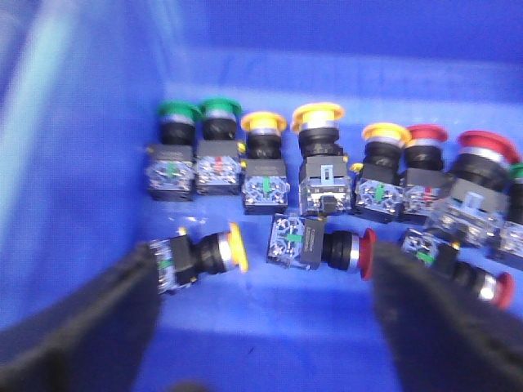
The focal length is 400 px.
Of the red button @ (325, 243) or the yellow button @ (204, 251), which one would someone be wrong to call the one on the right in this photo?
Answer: the yellow button
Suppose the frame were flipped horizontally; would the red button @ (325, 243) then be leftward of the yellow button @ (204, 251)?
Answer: yes
